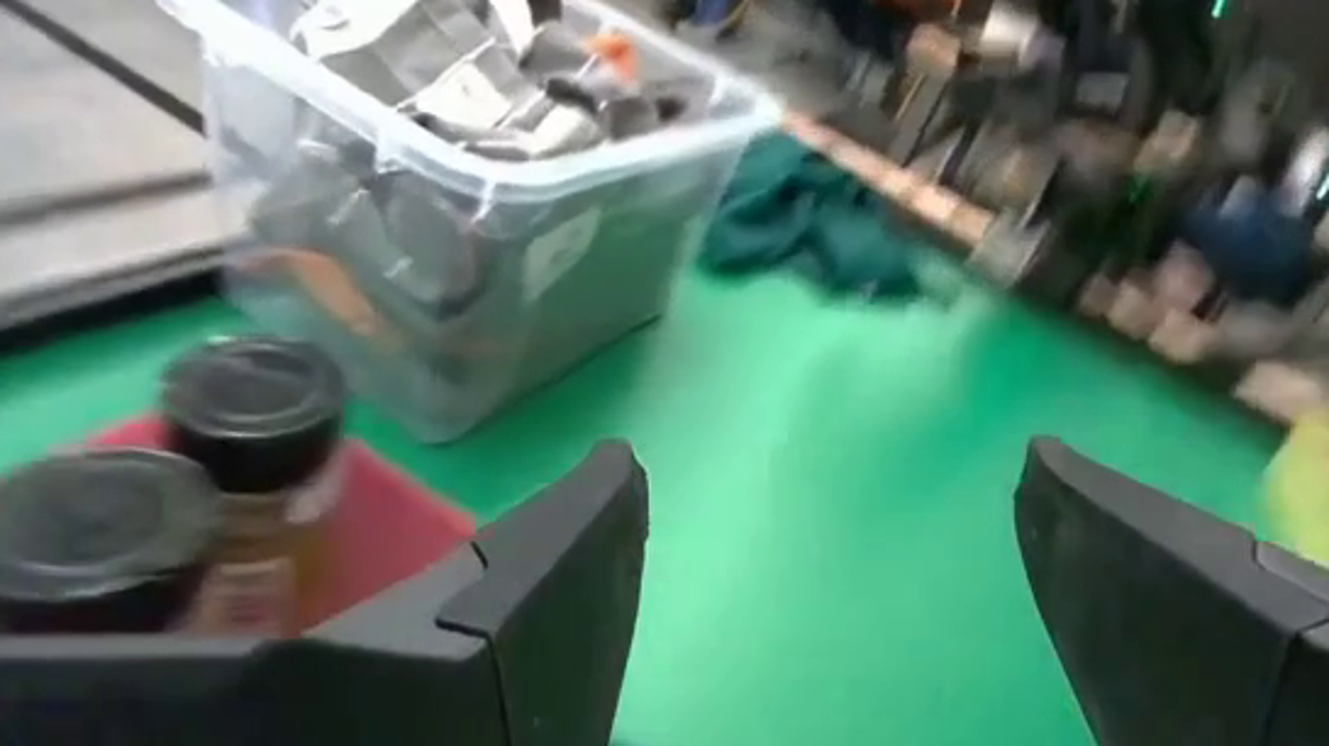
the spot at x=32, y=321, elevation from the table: 1.7cm
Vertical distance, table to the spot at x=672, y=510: 0.0cm
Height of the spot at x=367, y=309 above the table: 5.7cm
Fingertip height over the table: 21.2cm
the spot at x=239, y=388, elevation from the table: 11.1cm
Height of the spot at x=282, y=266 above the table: 4.8cm
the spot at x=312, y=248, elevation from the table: 7.0cm
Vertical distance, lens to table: 28.1cm
